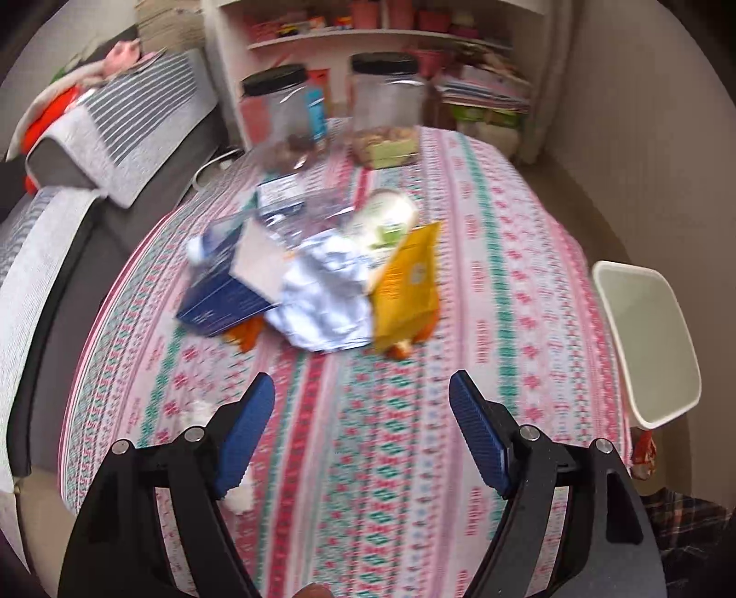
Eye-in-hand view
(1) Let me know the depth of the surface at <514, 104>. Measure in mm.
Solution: Close to 650 mm.
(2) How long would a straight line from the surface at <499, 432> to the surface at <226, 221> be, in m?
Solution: Just about 0.302 m.
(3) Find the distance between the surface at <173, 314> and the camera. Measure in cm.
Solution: Roughly 25.8 cm.
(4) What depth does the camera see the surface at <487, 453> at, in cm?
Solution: Its depth is about 7.0 cm.
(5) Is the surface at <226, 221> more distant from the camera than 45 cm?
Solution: No.
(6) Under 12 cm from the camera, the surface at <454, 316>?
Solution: No.
